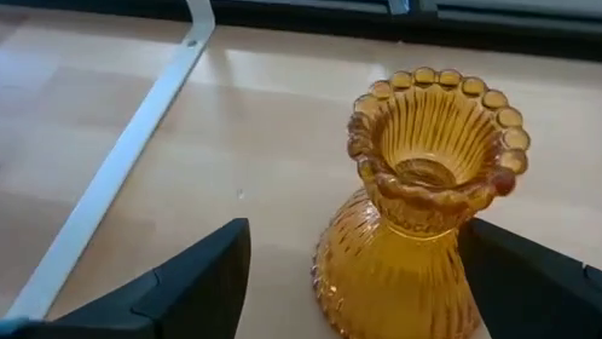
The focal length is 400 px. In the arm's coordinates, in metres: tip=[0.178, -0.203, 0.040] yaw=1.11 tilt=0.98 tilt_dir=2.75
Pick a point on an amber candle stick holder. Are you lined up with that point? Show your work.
Amber candle stick holder: pixel (438, 137)
Going straight down, the gripper lands at: (364, 266)
Offset right in the image ≈ 0.022 m
Offset up in the image ≈ 0.023 m
Image right, in the arm's axes = (cos(yaw), sin(yaw)) = (cos(1.11), sin(1.11)) = (0.445, 0.896)
Image up, in the arm's axes = (-sin(yaw), cos(yaw)) = (-0.896, 0.445)
Move = offset right × image right + offset up × image up = 0.022 × (0.445, 0.896) + 0.023 × (-0.896, 0.445) = (-0.011, 0.030) m
New position = tip + move = (0.178, -0.203) + (-0.011, 0.030) = (0.167, -0.173) m
Length of the move = √((-0.011)² + 0.030²) = 0.032 m
Lined up (within 0.02 m)? 0.032 ≥ 0.02, so no
